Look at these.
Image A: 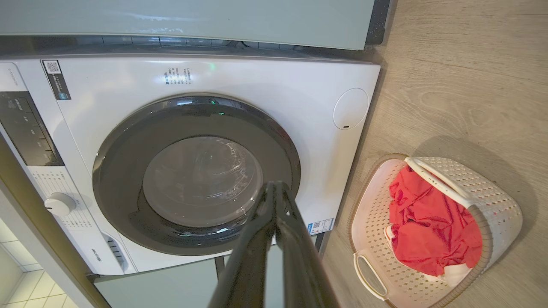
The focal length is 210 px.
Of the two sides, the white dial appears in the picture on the left.
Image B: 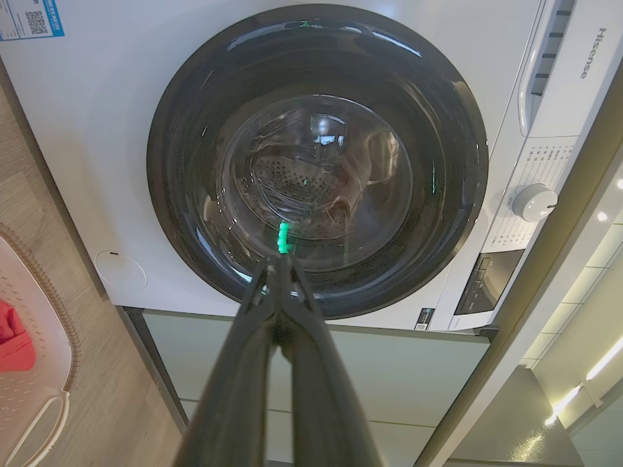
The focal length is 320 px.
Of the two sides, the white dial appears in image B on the right.
